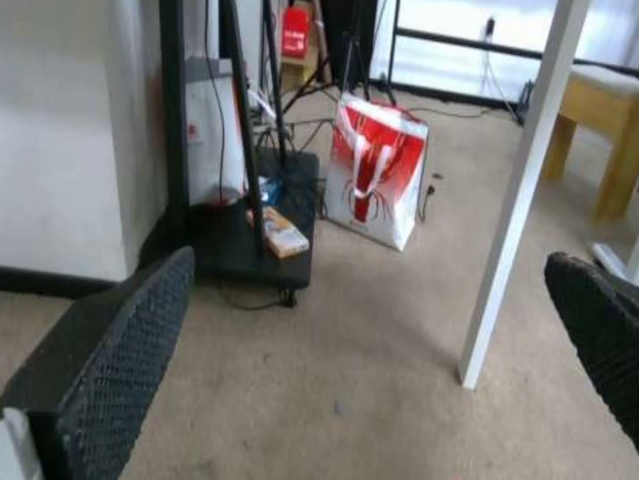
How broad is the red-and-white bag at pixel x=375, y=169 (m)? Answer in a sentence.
The estimated width of the red-and-white bag at pixel x=375, y=169 is 0.29 meters.
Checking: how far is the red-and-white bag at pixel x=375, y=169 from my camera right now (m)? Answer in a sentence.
From the viewpoint of this photo, the red-and-white bag at pixel x=375, y=169 is 1.29 meters away.
